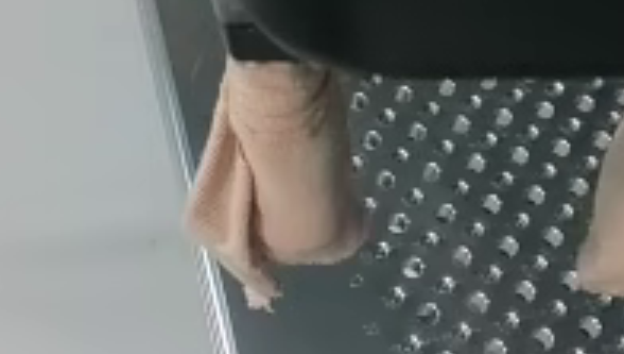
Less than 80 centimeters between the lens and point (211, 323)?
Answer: yep
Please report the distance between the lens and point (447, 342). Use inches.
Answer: The camera is 14.0 inches from point (447, 342).
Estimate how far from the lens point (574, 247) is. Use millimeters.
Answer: The depth is 381 millimeters.
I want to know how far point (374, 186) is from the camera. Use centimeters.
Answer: 39.0 centimeters from the camera.
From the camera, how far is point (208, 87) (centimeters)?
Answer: I'd estimate 41.3 centimeters.
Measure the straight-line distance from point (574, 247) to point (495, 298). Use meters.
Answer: Roughly 0.042 meters.
